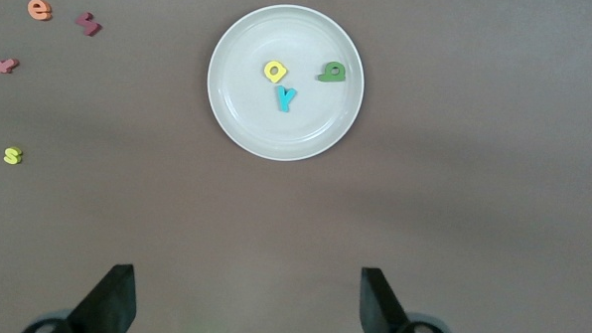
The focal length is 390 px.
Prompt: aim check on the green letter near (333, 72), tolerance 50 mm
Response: no

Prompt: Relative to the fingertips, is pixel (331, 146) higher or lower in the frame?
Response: higher

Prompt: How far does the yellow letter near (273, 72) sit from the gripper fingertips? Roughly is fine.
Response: 368 mm

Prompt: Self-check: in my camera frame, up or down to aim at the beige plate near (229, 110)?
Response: up

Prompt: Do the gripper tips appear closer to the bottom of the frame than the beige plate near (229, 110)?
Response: yes

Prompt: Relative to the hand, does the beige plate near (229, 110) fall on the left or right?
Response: left

